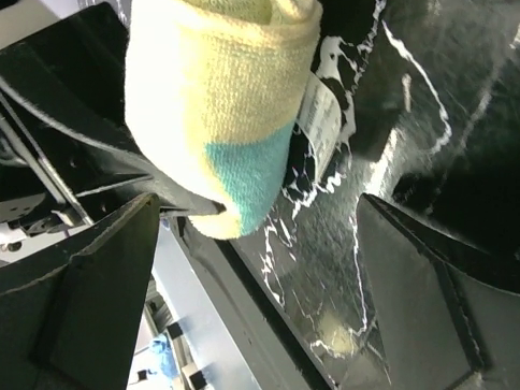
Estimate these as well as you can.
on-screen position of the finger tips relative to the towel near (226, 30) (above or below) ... below
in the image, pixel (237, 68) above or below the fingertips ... above
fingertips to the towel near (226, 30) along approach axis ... 0.9in
